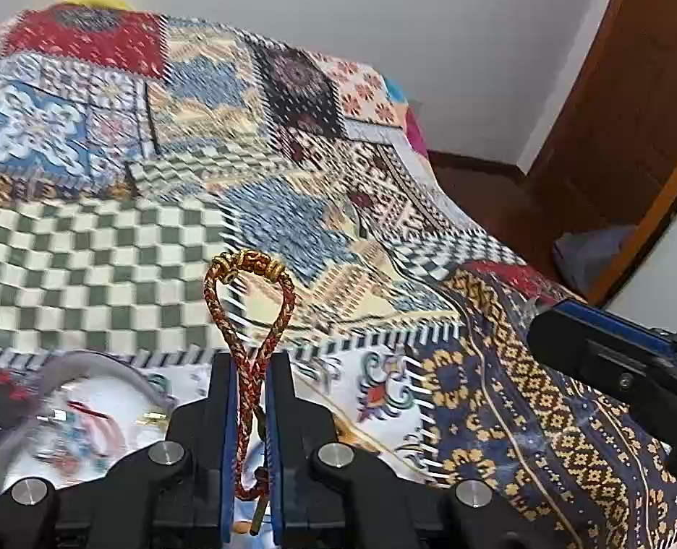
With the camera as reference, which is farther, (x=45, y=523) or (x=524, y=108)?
(x=524, y=108)

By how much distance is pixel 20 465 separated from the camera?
148 millimetres

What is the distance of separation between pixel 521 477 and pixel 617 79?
2.030 m

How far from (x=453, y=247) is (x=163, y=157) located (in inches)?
14.38

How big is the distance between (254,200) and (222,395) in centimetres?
25.2

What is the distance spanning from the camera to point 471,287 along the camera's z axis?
378 mm

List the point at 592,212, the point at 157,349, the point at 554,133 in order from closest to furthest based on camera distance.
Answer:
the point at 157,349 → the point at 592,212 → the point at 554,133

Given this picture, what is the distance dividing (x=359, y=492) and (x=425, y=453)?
218 millimetres

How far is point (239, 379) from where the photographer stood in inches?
4.64

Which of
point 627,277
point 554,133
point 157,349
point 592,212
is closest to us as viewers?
point 157,349

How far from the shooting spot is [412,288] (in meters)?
0.356

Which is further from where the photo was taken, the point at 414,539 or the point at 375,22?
the point at 375,22

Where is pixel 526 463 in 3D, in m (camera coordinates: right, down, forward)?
(0.134, 0.128, 0.267)

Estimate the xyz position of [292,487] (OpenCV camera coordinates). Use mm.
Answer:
(-7, 39, 74)

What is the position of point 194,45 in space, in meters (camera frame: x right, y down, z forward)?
(-0.213, -0.362, 0.605)

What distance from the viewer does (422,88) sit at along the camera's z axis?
67.84 inches

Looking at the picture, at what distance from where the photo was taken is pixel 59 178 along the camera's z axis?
381 millimetres

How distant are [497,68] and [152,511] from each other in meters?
2.097

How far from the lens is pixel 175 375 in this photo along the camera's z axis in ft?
0.755

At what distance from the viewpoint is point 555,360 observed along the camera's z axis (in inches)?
5.10

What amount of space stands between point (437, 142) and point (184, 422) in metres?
2.078

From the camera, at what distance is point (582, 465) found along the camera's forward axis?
9.81 inches

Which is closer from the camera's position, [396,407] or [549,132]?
[396,407]
